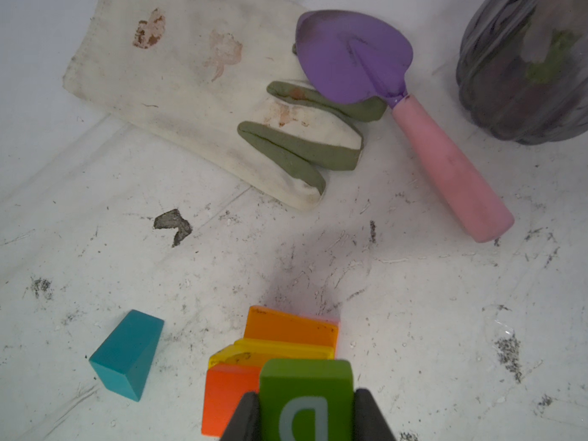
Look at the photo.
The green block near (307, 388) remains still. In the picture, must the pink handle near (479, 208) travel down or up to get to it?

Down

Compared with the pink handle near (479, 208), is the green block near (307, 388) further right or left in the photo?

Left

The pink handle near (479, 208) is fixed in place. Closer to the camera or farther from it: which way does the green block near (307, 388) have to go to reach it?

Farther

